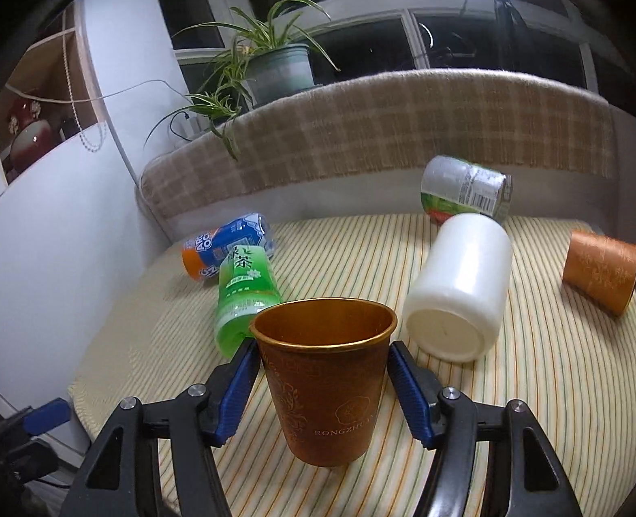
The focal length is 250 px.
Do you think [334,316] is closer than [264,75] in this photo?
Yes

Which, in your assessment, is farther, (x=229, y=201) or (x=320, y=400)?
(x=229, y=201)

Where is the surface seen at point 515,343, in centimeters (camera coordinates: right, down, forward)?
(14.9, 6.1, 13.6)

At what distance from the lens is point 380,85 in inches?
9.36

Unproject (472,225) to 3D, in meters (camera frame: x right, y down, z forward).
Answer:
(0.110, -0.026, 0.153)

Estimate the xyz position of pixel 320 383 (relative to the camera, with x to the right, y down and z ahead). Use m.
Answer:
(0.001, 0.045, 0.083)

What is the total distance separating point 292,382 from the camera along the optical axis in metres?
0.09

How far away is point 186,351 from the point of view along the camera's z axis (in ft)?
0.77

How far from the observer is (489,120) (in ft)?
0.70

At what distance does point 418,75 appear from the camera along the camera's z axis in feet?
0.70

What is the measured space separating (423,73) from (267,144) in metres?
0.23

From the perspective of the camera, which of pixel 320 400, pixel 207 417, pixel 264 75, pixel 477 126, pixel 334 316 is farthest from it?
pixel 264 75

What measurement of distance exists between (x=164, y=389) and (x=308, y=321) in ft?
0.64

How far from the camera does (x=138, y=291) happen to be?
1.284ft

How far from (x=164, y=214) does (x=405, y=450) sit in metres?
0.60

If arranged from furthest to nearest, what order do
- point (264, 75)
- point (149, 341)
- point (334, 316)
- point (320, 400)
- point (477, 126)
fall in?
point (264, 75)
point (149, 341)
point (477, 126)
point (334, 316)
point (320, 400)

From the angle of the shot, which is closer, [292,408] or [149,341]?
[292,408]

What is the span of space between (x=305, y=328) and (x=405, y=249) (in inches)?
6.34

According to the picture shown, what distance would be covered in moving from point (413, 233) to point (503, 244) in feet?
0.42

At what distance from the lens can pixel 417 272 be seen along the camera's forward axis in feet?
0.73

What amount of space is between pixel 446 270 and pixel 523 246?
16.0cm

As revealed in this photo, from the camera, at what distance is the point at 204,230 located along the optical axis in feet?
1.61

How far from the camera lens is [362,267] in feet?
0.84
